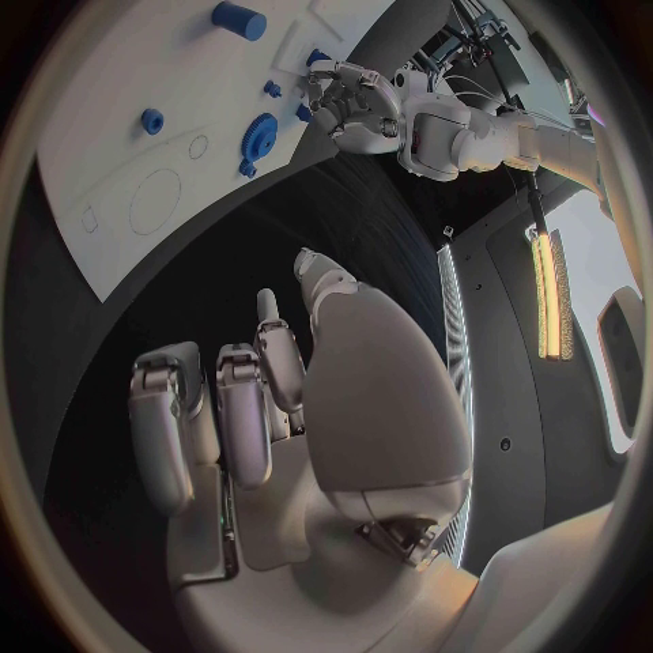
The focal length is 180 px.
Input: Given the surface at (427,225) and the surface at (264,187), return the one farther from the camera. Reply in plain English.
Output: Between the surface at (427,225) and the surface at (264,187), the more distant from the lens is the surface at (427,225).
Input: Give the depth of the surface at (242,193) relative to the camera. Reply in plain English.
Output: Relative to the camera, the surface at (242,193) sits at a depth of 12.3 inches.
Input: Please determine how far apart the surface at (263,150) and the surface at (264,187) are. Reply in plain English.
Output: distance from the surface at (263,150) to the surface at (264,187) is roughly 7.2 inches
Input: What's the distance from my viewpoint to the surface at (192,230)? Reply in plain English.
Output: The camera sees the surface at (192,230) at a depth of 9.4 inches.
Input: how far is the surface at (242,193) from the surface at (177,257) in real life
Reply in plain English.
Output: As the crow flies, the surface at (177,257) to the surface at (242,193) is 6.5 inches.
Input: The surface at (411,188): how much farther than the surface at (177,257)? Reply in plain English.
Output: The difference in camera distance, the surface at (411,188) minus the surface at (177,257), is 73.9 inches.
Input: Report the depth value at the surface at (263,150). Reply in plain English.
Output: From the lens, the surface at (263,150) is about 8.0 inches away.
